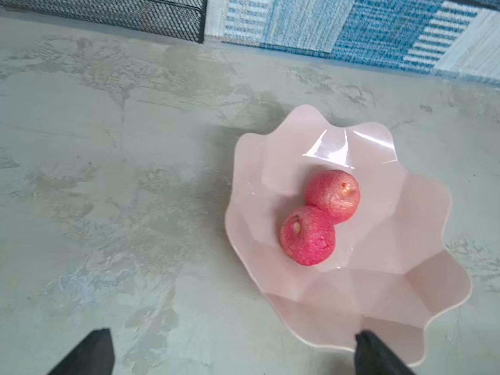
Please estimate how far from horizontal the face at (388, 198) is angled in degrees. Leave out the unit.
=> 40
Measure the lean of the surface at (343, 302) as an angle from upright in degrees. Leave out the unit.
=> 63
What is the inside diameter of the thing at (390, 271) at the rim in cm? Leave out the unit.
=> 23
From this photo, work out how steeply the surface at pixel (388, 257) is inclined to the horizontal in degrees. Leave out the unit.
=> 28
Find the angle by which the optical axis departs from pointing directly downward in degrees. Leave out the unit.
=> 32
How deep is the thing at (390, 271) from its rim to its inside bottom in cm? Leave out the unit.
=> 6
